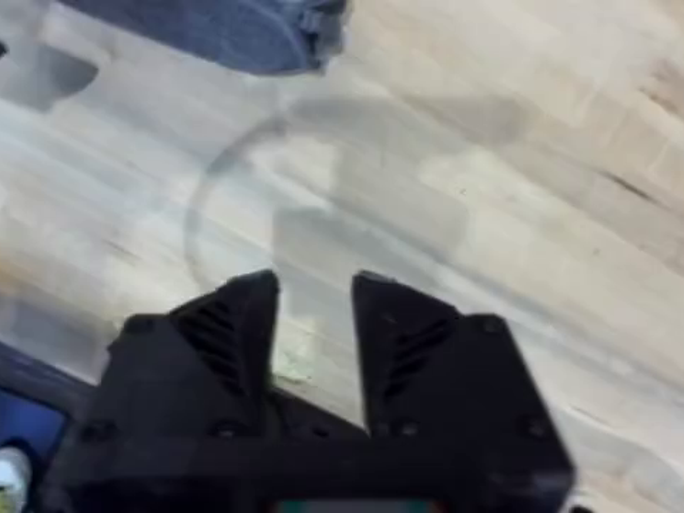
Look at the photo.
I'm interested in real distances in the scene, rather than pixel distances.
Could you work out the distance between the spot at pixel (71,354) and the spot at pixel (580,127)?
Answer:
They're about 43 centimeters apart.
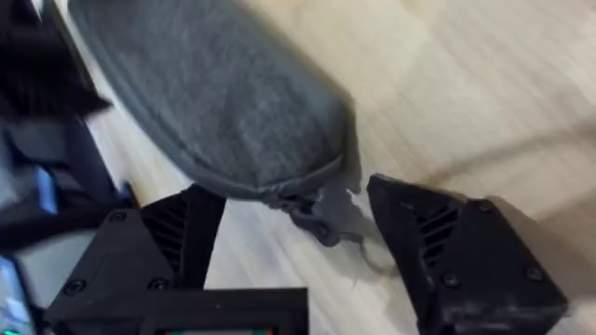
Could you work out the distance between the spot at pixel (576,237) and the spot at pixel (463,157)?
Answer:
They're about 5 centimeters apart.
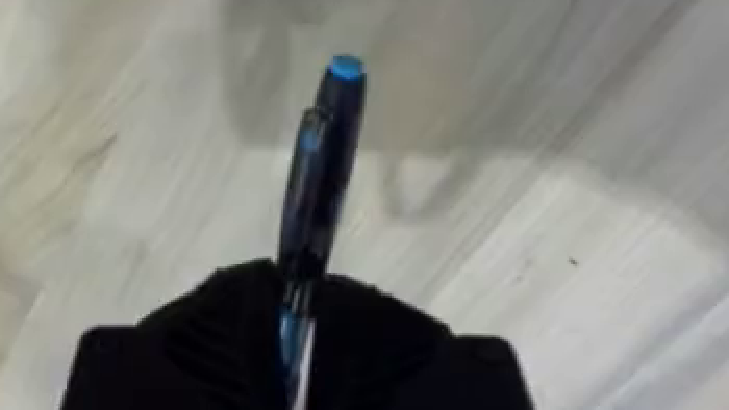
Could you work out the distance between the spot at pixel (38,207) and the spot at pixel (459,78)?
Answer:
They're about 17 centimeters apart.
